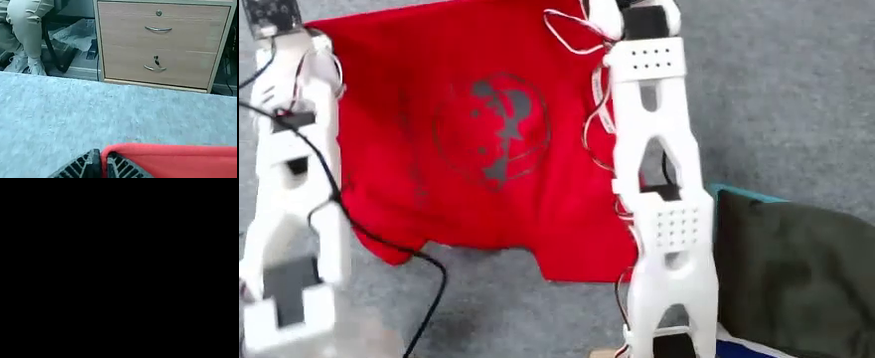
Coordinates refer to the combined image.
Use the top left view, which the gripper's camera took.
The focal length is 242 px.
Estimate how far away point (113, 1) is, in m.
0.898
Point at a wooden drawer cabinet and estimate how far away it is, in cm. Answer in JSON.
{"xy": [163, 39], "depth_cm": 96.4}
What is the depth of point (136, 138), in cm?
30.7
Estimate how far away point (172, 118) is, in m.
0.317
